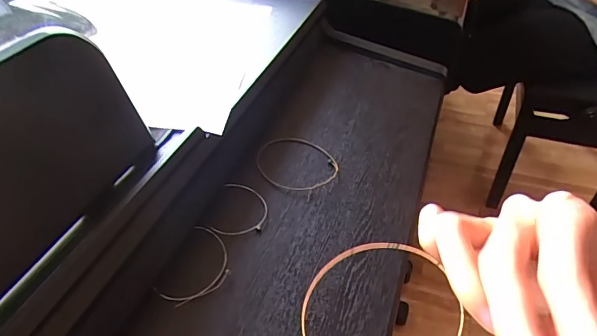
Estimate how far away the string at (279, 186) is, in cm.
45.5
